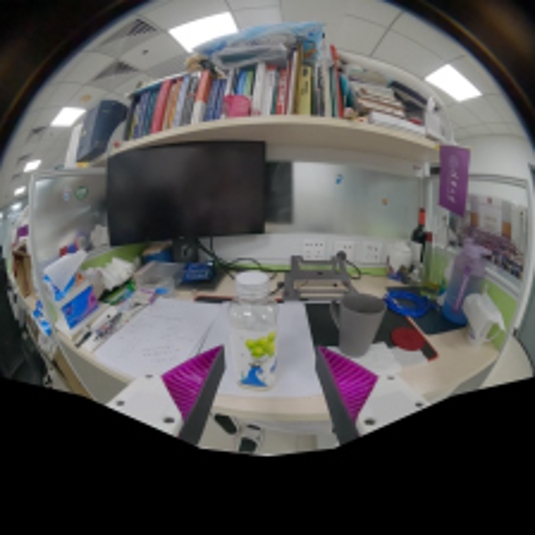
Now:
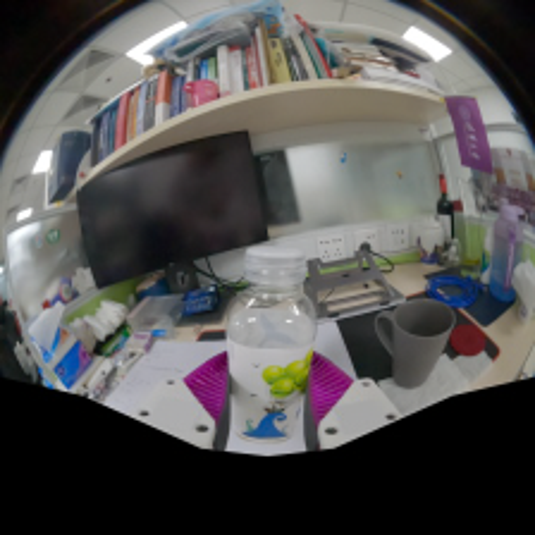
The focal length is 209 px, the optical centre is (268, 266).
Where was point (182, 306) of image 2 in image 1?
[183, 274]
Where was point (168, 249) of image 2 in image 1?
[181, 225]
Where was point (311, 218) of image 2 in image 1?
[302, 222]
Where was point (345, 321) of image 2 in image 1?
[311, 305]
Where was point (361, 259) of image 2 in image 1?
[336, 263]
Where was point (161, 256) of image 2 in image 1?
[174, 230]
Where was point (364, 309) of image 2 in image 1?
[328, 300]
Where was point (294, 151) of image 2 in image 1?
[300, 166]
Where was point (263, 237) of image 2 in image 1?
[260, 231]
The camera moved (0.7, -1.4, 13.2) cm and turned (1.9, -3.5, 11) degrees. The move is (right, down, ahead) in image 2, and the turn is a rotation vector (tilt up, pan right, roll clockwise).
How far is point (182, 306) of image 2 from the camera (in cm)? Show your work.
Same point in image 1: (183, 274)
Lens distortion: too large to triangulate
Depth ≈ 53.4 cm
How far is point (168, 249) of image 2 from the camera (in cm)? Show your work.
Same point in image 1: (181, 225)
Lens distortion: too large to triangulate
Depth ≈ 51.4 cm
